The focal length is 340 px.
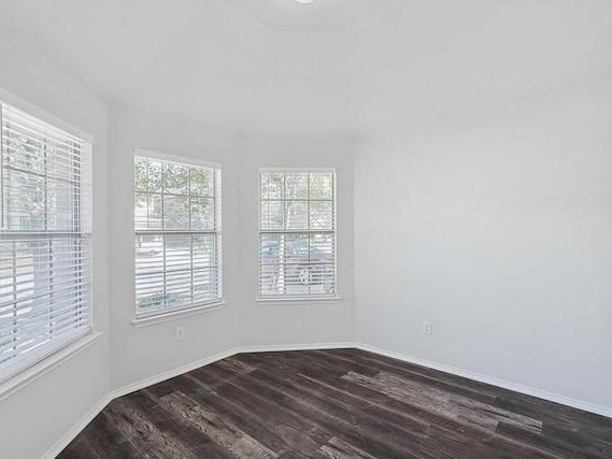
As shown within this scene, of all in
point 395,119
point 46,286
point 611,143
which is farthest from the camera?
point 395,119

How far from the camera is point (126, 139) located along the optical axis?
2.79 meters

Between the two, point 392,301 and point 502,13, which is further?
point 392,301

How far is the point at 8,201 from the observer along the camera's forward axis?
1.74 meters

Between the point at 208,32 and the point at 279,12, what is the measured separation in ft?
1.74

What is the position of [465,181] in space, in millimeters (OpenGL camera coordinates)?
(1454, 443, -3144)

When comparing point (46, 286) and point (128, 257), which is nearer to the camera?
point (46, 286)

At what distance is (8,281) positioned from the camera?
173 centimetres

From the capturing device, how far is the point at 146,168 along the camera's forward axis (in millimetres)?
2962

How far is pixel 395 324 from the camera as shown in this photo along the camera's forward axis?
11.9ft

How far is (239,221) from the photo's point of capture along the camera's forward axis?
372 cm

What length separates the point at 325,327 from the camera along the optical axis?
388 cm

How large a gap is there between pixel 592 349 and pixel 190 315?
3.32 metres

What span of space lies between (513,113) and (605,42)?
69cm

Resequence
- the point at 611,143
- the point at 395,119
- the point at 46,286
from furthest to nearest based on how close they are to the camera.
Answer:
the point at 395,119 → the point at 611,143 → the point at 46,286

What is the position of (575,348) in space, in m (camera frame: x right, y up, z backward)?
(2.04, -0.90, -2.62)

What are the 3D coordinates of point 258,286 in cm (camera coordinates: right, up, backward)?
(-54, -64, -377)

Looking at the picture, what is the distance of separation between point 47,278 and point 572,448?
3.44 metres

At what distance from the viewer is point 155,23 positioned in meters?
2.12

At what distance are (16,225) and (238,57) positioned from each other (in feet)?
6.39

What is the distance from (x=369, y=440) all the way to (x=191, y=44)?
3033mm

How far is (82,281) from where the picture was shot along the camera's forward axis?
7.83ft

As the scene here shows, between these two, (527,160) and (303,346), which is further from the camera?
(303,346)
